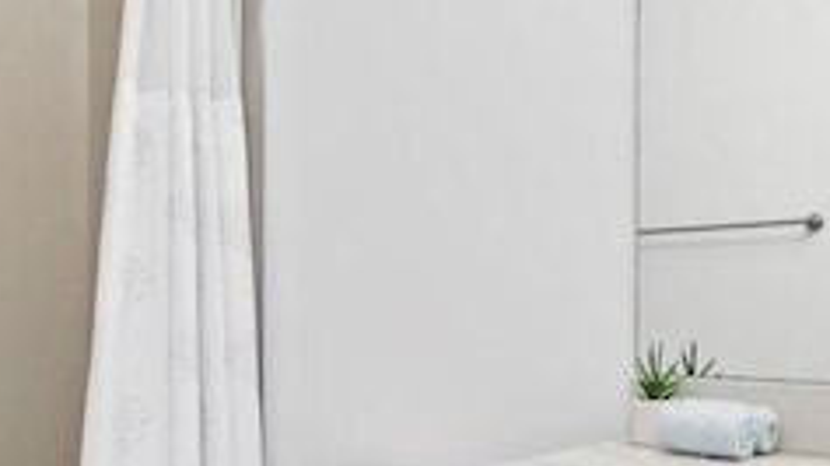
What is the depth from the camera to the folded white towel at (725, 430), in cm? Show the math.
Edges: (656, 426), (779, 435)
Actual size across the view ≈ 18.4 cm
Size in pixels = √((779 − 656)² + (435 − 426)²) = 123 px
Focal length ≈ 990 px
Distance from the camera = focal length × actual size ÷ size in pixels = 990 × 18.4 ÷ 123 = 148.1 cm
